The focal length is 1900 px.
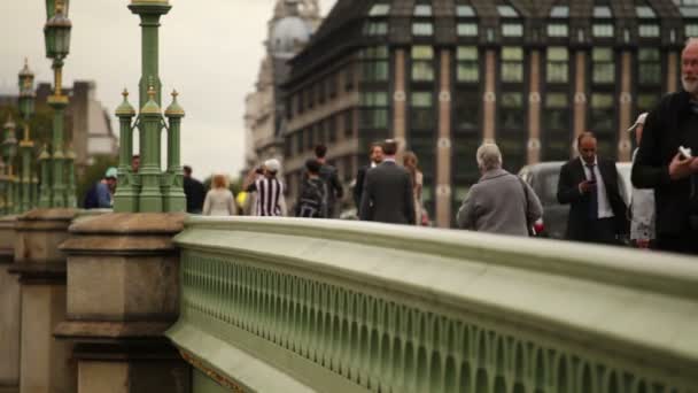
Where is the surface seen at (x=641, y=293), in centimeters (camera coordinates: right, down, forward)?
(54, 18, 354)

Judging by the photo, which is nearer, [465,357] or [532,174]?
[465,357]

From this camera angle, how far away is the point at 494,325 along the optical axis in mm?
4414

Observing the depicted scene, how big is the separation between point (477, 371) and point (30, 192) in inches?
1602

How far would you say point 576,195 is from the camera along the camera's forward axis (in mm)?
15852

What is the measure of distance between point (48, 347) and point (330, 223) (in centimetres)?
1007

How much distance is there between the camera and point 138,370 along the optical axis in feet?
38.2

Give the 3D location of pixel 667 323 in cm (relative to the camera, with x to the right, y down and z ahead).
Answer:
(56, 22, 336)

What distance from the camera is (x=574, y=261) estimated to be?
3842mm

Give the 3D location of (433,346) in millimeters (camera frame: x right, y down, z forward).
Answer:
(226, 402, 5086)

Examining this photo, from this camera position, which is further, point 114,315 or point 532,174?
point 532,174

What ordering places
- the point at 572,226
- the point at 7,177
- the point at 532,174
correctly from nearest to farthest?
the point at 572,226, the point at 532,174, the point at 7,177

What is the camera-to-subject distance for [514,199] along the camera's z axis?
13.5 m

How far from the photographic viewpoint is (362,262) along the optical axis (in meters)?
5.87

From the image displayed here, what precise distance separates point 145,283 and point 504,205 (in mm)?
2965

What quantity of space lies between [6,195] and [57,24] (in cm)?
3159

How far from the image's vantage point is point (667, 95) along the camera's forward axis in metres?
7.96

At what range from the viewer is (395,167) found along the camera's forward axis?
61.6 ft

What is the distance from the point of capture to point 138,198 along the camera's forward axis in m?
12.9

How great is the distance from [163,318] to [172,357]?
26cm

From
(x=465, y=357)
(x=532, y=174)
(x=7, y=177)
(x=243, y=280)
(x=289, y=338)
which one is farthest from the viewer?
(x=7, y=177)

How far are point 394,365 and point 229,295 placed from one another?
4036 mm

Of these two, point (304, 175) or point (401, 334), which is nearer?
point (401, 334)
